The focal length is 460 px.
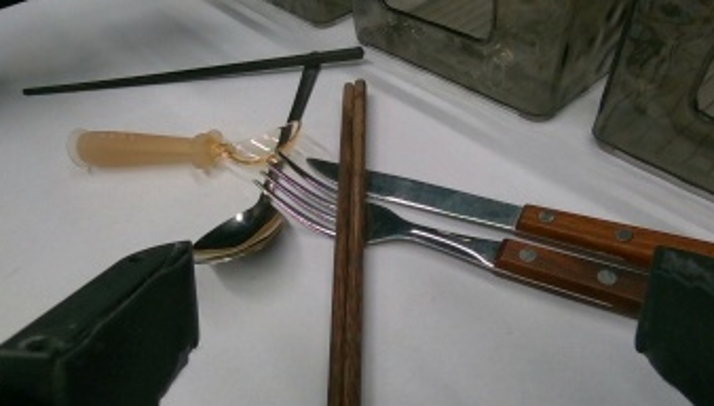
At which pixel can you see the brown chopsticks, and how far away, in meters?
(345, 275), 0.173 meters

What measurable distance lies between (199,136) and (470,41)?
0.147m

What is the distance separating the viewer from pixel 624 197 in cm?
18.5

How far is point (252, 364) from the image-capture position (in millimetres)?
158

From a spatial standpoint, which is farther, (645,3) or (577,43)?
(577,43)

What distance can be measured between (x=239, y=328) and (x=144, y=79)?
0.733 ft

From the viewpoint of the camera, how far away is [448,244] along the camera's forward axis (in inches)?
6.98

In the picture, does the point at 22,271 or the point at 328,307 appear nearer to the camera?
the point at 328,307

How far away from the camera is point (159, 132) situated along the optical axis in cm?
27.2

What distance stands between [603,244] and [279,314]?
12.0cm

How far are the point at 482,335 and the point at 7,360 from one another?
0.133 meters

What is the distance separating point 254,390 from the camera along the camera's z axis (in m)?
0.152

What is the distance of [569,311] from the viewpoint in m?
0.154

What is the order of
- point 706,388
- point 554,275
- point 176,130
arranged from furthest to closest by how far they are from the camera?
point 176,130, point 554,275, point 706,388

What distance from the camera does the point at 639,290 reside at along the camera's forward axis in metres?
0.146

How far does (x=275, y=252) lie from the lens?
19.3cm

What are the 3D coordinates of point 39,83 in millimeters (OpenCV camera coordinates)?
(-231, -86, 341)

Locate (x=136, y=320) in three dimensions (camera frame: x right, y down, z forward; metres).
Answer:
(-0.033, 0.018, 0.068)
